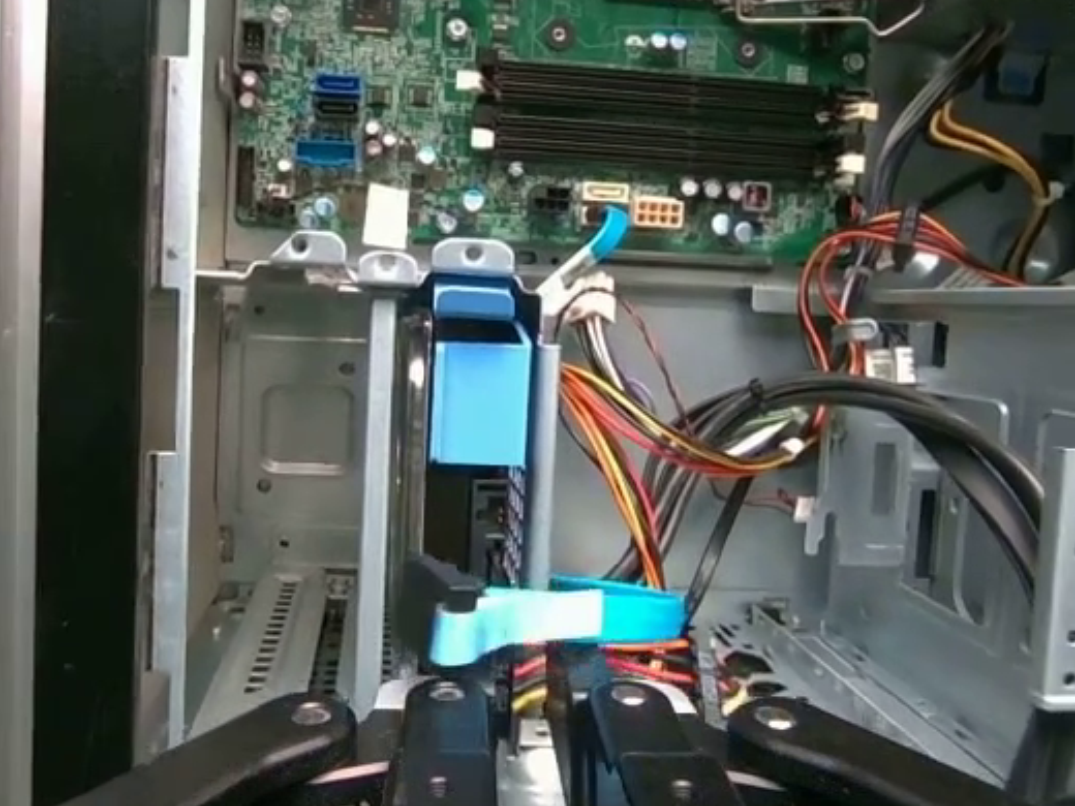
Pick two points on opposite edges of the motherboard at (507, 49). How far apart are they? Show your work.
Physical size ≈ 24.6 cm
Edges: (236, 49), (867, 49)
Size in the image = 867 − 236 = 631 px
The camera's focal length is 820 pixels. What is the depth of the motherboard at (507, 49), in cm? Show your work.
Depth = focal length × physical size ÷ size in the image = 820 × 24.6 ÷ 631 = 32.0 cm
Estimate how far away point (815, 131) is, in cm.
32.0
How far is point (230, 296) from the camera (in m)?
0.325
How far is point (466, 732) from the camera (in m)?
0.102
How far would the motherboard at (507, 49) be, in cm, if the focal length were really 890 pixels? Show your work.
Depth = focal length × physical size ÷ size in the image = 890 × 24.6 ÷ 631 = 34.7 cm
